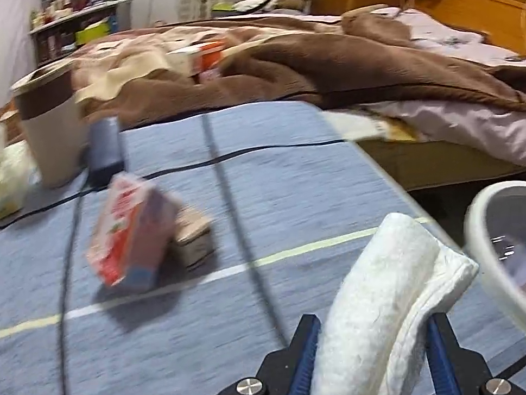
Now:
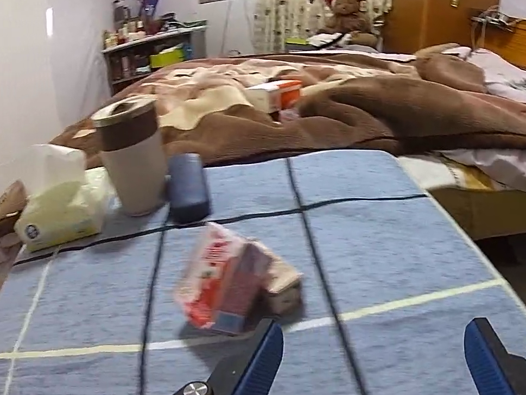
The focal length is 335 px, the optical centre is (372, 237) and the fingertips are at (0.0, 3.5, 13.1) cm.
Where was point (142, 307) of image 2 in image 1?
[60, 275]
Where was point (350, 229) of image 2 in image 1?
[266, 175]
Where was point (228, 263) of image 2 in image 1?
[134, 212]
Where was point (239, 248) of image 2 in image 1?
[143, 193]
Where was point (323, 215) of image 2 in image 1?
[239, 164]
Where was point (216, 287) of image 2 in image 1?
[124, 240]
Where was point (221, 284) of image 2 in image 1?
[129, 236]
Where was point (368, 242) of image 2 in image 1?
[285, 186]
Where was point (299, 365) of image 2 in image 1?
[215, 317]
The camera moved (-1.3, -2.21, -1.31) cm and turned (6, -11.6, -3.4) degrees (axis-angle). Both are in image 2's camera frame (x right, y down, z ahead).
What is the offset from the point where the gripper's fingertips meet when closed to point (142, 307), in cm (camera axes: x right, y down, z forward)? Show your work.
Match in image 1: (60, 275)
Lens distortion: too large to triangulate
Depth ≈ 23.5 cm
Right of the camera ≈ -19.8 cm
Down from the camera ≈ 6.0 cm
From the fingertips = (right, down, depth) - fingertips = (-19.8, 6.0, 23.5) - (0.0, 3.5, 13.1) = (-19.8, 2.5, 10.4) cm
Is that point where the fingertips would close? no
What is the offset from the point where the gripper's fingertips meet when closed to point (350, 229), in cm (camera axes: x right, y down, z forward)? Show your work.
Match in image 1: (266, 175)
Lens distortion: too large to triangulate
Depth ≈ 34.1 cm
Right of the camera = (x - centre x) × depth / focal length = (350 - 372) × 34.1 / 335 = -2.2 cm
Down from the camera = (y - centre y) × depth / focal length = (229 - 237) × 34.1 / 335 = -0.8 cm
From the fingertips = (right, down, depth) - fingertips = (-2.2, -0.8, 34.1) - (0.0, 3.5, 13.1) = (-2.2, -4.3, 21.0) cm
Is that point where the fingertips would close? no
